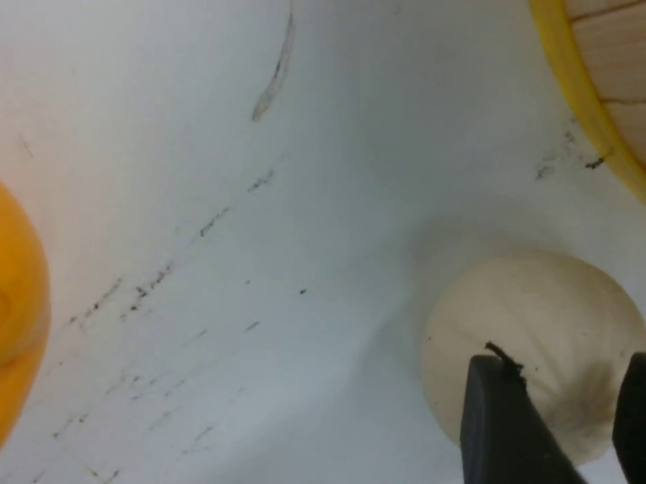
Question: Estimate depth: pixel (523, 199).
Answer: around 15.1 centimetres

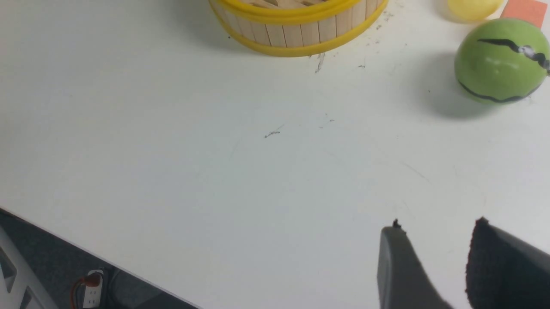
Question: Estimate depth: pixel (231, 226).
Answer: around 38.1 centimetres

